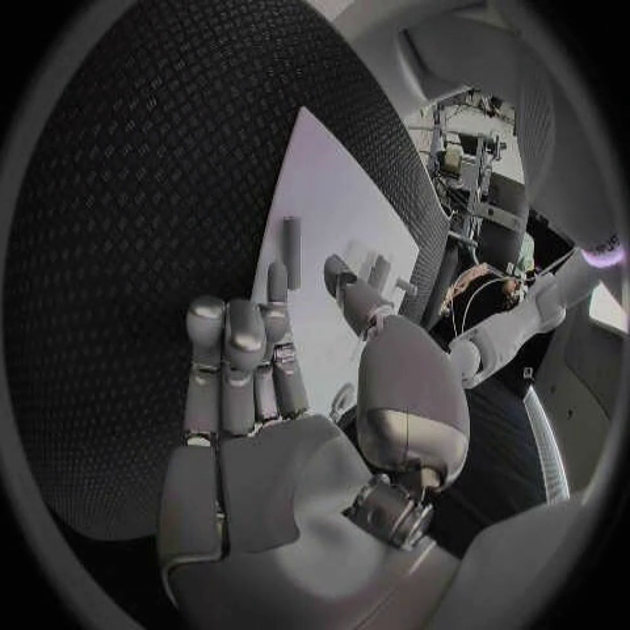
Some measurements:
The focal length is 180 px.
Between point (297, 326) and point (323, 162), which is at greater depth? point (297, 326)
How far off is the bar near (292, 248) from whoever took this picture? 0.139 m
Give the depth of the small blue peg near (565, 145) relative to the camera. not found
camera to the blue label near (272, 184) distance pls not in the image
